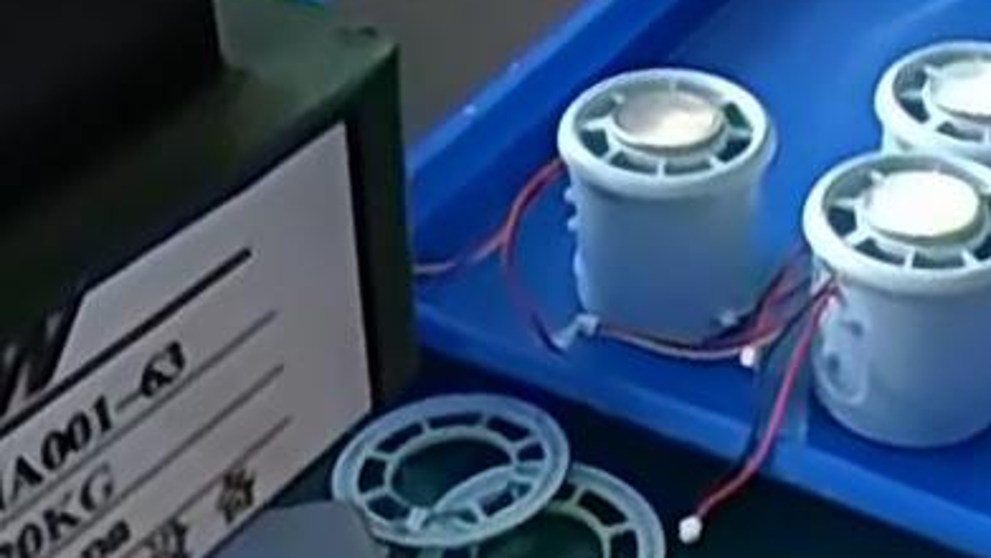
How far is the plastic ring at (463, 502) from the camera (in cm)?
43.5
